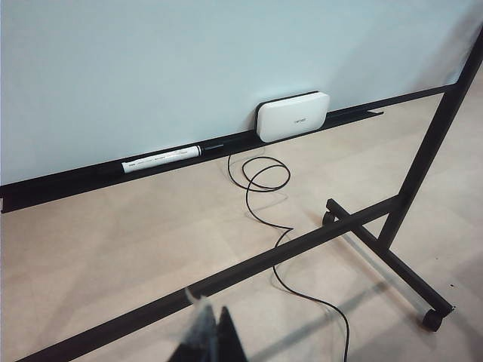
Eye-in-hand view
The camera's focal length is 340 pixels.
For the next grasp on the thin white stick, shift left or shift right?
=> Left
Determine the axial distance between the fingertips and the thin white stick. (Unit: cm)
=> About 35.8 cm
